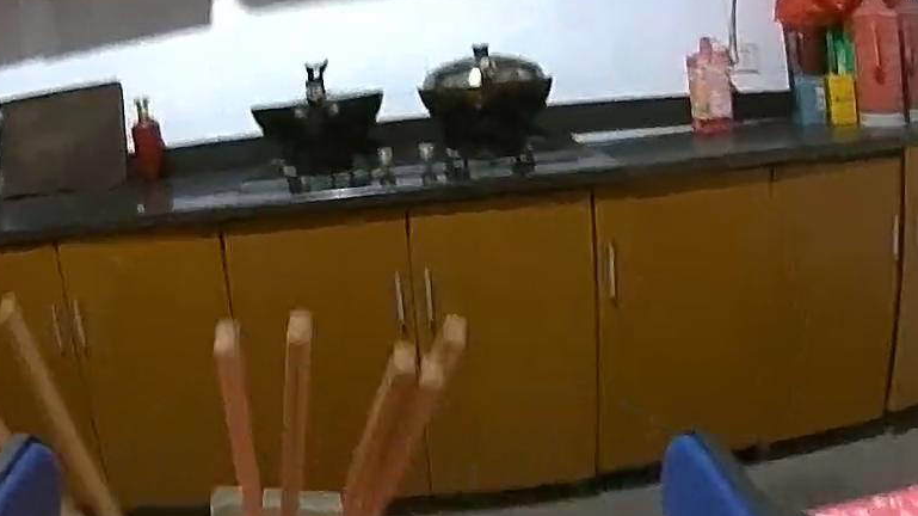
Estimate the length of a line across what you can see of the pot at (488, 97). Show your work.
Real span ≈ 27.5 cm
Opposite edges: (423, 81), (536, 119)
Span in pixels = √((536 - 423)² + (119 - 81)²) = 119 px
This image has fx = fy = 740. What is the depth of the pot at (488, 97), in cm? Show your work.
Distance from the camera = focal length · real span / span in pixels = 740 · 27.5 / 119 = 171.0 cm
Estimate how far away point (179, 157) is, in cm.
202.0
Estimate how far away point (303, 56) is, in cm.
195.9
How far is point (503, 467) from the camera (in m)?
1.557
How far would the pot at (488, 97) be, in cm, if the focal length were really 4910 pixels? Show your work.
Distance from the camera = focal length · real span / span in pixels = 4910 · 27.5 / 119 = 1134.7 cm
